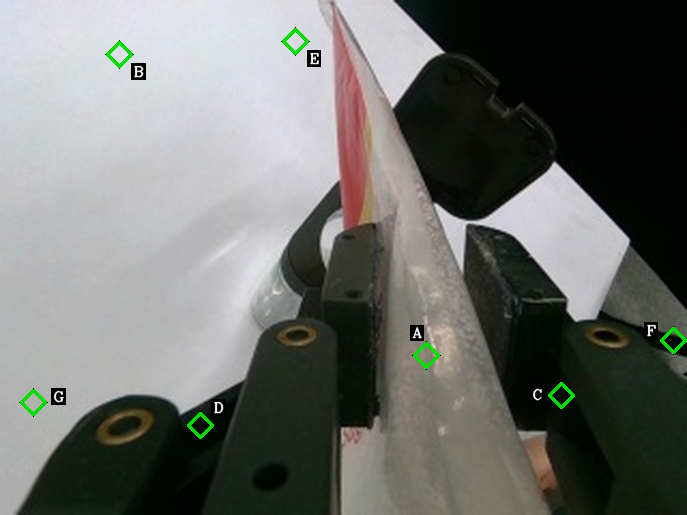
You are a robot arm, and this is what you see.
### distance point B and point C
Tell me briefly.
distance from point B to point C is roughly 34.4 centimeters

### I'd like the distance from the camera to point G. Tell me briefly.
The camera is separated from point G by 22.7 centimeters.

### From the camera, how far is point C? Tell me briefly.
Point C has a depth from the camera of 7.5 centimeters.

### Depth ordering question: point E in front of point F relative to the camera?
Yes

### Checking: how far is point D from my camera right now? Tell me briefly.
The camera sees point D at a depth of 7.2 centimeters.

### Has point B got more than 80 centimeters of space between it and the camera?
No

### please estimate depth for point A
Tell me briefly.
Point A lies at roughly 7.6 centimeters from the camera.

